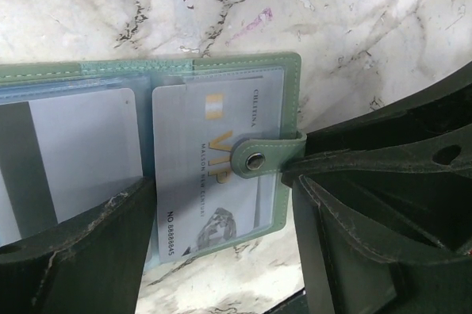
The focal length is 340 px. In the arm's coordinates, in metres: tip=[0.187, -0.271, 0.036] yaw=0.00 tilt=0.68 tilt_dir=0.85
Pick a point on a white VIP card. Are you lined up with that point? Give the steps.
White VIP card: pixel (208, 185)
Going straight down, the gripper lands at: (210, 170)
Offset right in the picture ≈ -0.001 m
Offset up in the picture ≈ -0.008 m
Picture right, in the arm's axes = (cos(yaw), sin(yaw)) = (cos(0.00), sin(0.00)) = (1.000, 0.000)
Picture up, in the arm's axes = (-sin(yaw), cos(yaw)) = (0.000, 1.000)
Move = offset right · picture right + offset up · picture up = -0.001 · (1.000, 0.000) + (-0.008) · (0.000, 1.000) = (-0.001, -0.008) m
New position = tip + move = (0.187, -0.271) + (-0.001, -0.008) = (0.186, -0.279) m
Length of the move = √((-0.001)² + (-0.008)²) = 0.008 m
Lined up (within 0.02 m)? 0.008 < 0.02, so yes
